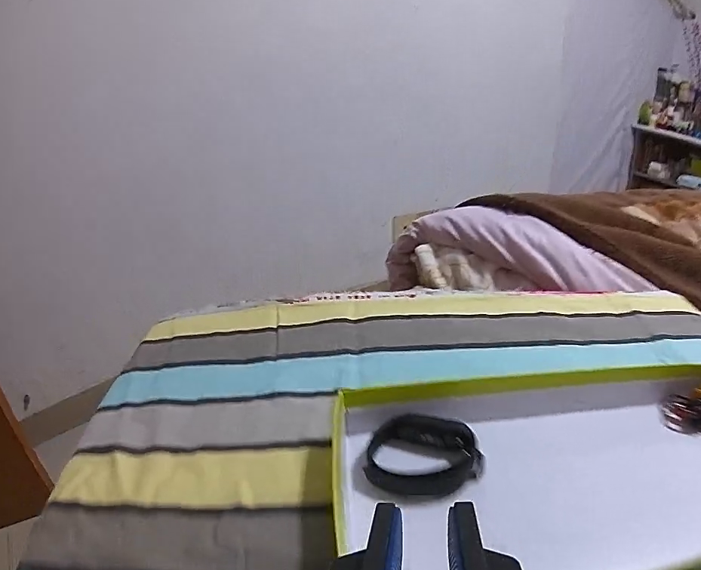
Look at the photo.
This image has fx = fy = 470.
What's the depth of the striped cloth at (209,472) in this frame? 259 mm.
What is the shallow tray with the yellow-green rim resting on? A striped cloth
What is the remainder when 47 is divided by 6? 5
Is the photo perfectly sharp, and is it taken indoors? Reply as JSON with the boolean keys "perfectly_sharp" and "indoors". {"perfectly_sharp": false, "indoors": true}
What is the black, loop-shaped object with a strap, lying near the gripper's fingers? A wristband
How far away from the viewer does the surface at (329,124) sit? 1306 mm.
